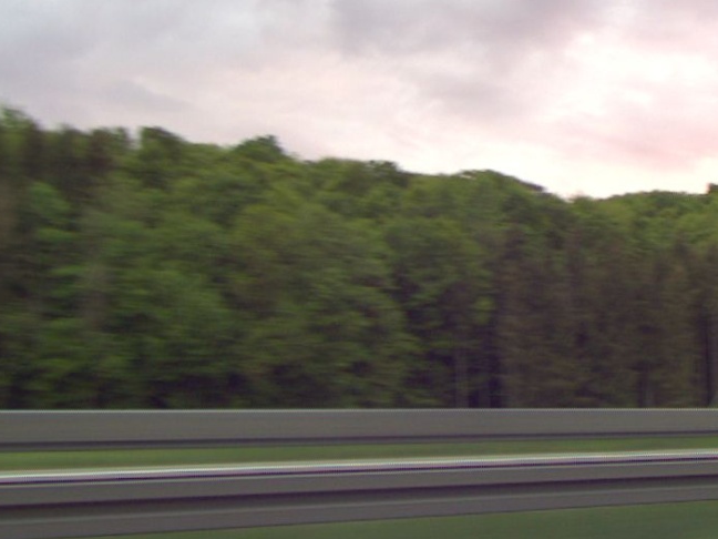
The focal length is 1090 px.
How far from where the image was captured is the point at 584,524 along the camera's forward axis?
29.6 feet

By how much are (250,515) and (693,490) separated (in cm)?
379

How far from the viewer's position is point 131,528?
657 centimetres

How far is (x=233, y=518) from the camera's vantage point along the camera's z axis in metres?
6.90

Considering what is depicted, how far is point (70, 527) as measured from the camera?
6498mm

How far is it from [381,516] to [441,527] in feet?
1.68

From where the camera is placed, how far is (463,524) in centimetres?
748

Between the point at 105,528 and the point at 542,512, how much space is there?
10.3 feet

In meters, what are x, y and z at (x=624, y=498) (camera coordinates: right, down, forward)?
(2.07, 1.70, 8.26)

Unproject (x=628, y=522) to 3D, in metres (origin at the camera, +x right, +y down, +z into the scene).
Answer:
(2.43, 2.17, 9.49)

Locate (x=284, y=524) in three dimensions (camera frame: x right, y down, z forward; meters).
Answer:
(-0.47, 1.58, 7.00)

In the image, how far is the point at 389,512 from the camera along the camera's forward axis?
24.1 feet

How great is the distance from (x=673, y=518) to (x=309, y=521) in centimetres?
425

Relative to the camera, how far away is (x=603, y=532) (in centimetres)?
871

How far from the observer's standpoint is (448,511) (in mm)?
7515

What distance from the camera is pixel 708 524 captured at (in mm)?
9326
